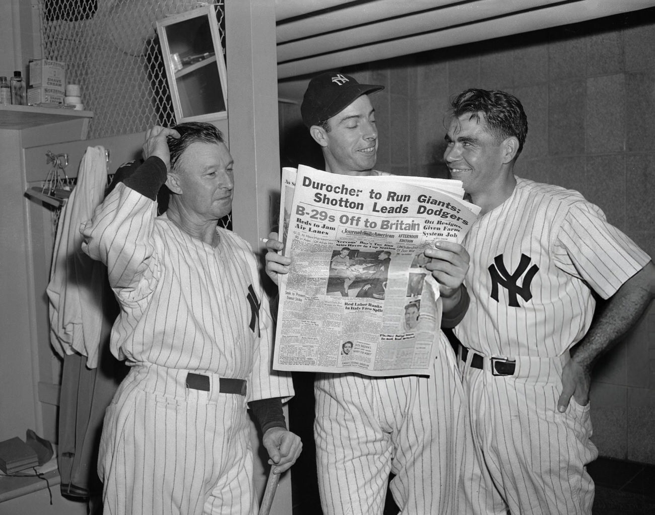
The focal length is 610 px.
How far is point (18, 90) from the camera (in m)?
2.564
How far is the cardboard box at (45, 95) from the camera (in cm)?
249.2
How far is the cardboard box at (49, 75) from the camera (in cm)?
251.0
